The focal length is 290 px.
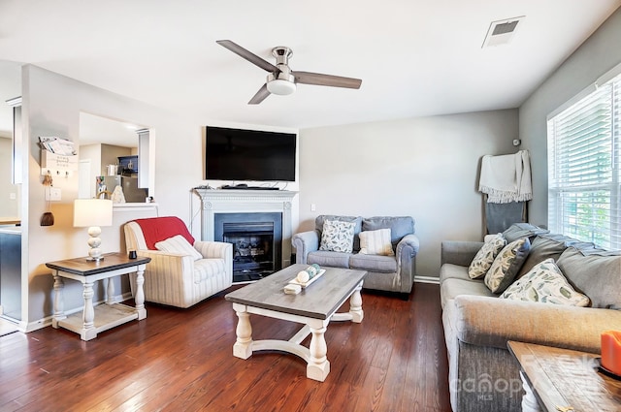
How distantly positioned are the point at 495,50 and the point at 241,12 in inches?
76.9

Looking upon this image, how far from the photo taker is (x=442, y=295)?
2.47 m

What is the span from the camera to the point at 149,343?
7.69 ft

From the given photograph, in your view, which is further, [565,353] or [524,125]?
[524,125]

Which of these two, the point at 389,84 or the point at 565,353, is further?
the point at 389,84

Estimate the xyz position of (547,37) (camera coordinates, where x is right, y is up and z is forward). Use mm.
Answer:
(1727, 1229, 2090)

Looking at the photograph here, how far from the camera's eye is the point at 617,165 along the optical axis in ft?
6.03

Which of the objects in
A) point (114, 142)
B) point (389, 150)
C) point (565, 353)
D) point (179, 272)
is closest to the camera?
point (565, 353)

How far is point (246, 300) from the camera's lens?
2021 mm

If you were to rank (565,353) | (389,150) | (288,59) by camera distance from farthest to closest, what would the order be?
(389,150), (288,59), (565,353)

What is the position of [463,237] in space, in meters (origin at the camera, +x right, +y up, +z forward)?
(2.11, -0.43, 3.96)

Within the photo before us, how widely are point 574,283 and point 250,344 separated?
81.3 inches

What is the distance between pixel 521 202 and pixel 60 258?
16.6 feet

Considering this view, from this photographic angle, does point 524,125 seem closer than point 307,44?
No

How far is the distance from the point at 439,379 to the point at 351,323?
0.96 meters

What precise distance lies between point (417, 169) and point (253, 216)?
254cm

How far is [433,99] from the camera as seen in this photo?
11.1 feet

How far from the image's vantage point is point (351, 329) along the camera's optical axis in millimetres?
2621

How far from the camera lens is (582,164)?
2.27 meters

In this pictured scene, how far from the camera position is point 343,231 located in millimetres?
4059

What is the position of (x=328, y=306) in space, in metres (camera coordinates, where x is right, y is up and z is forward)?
(0.12, -0.67, 1.91)

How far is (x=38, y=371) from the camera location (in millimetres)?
1964

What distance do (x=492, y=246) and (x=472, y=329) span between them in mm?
1497
